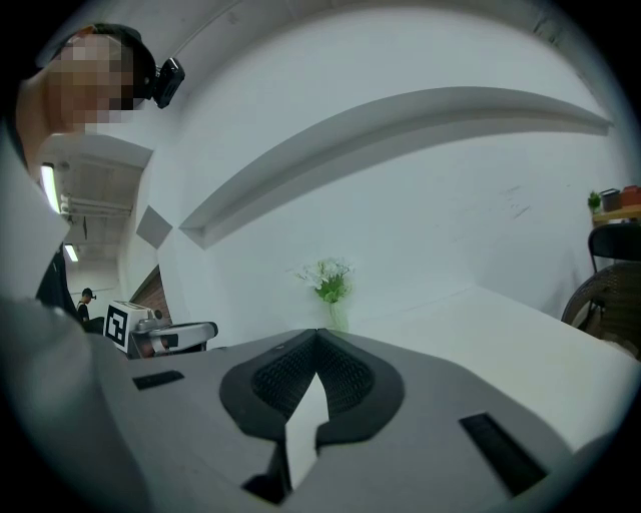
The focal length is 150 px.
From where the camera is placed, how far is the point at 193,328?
0.167 meters

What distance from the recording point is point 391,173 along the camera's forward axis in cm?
49.8

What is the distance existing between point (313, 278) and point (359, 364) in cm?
37.3

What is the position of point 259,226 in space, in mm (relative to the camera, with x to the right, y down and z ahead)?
(-295, -141, 700)

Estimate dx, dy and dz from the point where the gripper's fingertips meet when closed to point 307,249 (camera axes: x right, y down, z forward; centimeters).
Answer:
(-4.5, -7.7, 51.5)

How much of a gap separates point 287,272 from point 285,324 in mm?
257

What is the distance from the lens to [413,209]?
1.581 ft

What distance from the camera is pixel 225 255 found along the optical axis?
0.793 m

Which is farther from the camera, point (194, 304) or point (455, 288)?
point (194, 304)

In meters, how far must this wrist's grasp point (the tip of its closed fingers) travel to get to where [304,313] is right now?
0.575

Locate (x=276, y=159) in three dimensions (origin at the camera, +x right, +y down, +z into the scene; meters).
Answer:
(-0.181, -0.398, 0.552)

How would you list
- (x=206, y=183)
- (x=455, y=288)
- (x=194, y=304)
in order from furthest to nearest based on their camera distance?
(x=194, y=304)
(x=206, y=183)
(x=455, y=288)

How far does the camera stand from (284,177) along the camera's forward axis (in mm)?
643

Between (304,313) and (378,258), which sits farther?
(304,313)

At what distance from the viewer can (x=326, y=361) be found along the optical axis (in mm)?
91

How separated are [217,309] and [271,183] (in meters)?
0.836

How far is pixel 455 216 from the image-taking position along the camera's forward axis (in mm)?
431

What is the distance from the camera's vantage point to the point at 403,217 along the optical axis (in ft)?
1.628

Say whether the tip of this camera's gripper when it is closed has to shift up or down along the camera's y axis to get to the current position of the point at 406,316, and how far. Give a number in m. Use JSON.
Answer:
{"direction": "down", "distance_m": 0.163}

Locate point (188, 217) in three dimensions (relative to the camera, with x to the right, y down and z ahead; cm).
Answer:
(-74.9, -21.6, 68.5)

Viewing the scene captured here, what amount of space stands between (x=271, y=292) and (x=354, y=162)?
0.674 metres

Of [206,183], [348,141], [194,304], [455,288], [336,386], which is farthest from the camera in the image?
[194,304]

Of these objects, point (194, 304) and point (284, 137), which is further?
point (194, 304)

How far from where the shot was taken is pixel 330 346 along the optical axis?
0.089 meters

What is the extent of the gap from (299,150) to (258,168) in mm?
190

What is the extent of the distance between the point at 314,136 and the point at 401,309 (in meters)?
0.725

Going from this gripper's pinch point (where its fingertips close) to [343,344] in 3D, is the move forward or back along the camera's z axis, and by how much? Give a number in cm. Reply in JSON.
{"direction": "back", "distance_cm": 2.1}
